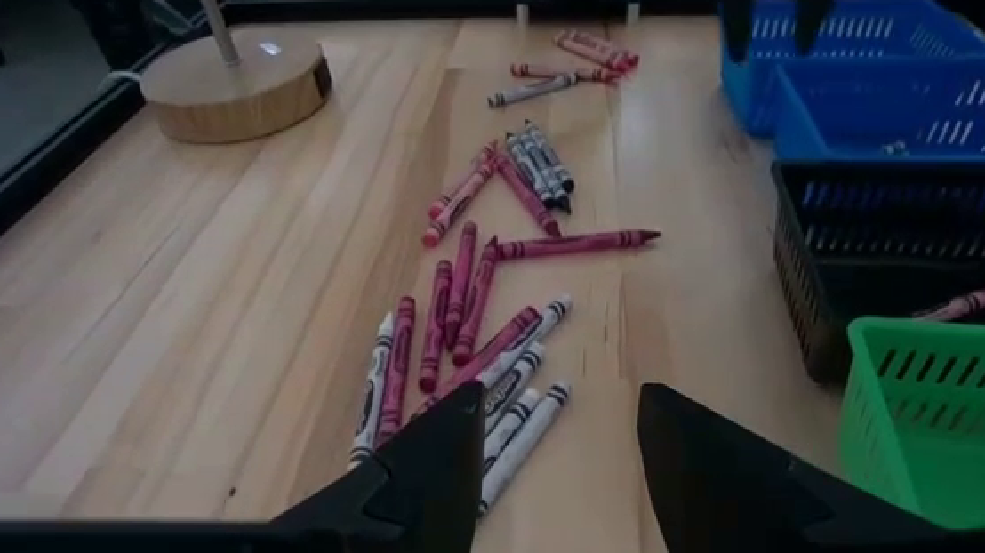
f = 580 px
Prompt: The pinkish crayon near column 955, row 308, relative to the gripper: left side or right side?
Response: Right, judging by the image.

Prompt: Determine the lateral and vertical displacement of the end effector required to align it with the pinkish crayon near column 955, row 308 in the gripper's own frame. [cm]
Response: You'd move 20.1 centimetres right and 3.6 centimetres down.

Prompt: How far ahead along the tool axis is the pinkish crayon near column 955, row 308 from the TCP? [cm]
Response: About 16.2 centimetres.

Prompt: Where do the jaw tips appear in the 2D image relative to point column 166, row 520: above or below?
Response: The jaw tips appear above point column 166, row 520 in the 2D image.

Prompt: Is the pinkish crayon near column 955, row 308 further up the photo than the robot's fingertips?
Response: Yes.

